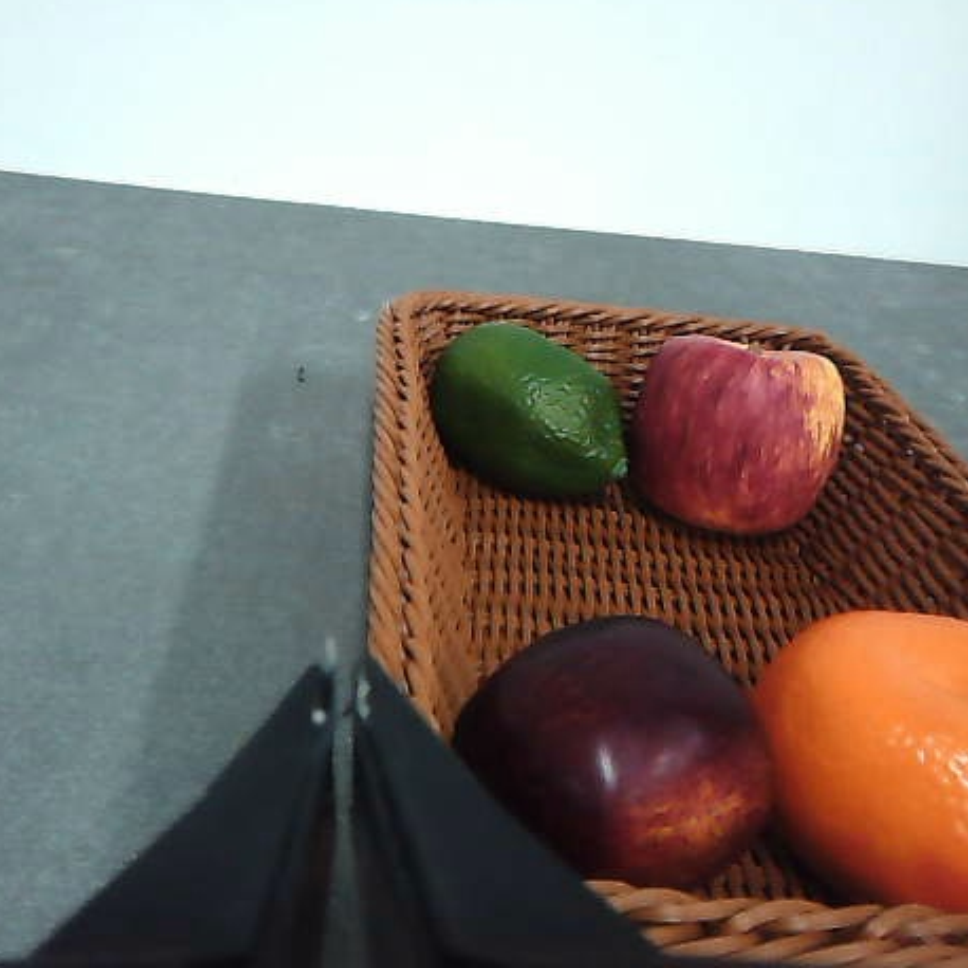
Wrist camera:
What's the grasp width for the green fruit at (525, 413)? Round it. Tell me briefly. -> That'd be about 6 cm.
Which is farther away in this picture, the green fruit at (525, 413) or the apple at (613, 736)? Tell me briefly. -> The green fruit, by depth.
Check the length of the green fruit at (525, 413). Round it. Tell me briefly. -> Approximately 8 cm.
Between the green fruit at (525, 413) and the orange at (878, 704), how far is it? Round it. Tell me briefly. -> Around 16 cm, point to point.
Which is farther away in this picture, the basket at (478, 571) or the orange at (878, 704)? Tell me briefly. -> Looks like the basket.
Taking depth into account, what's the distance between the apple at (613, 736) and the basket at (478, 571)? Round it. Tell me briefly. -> About 14 cm.
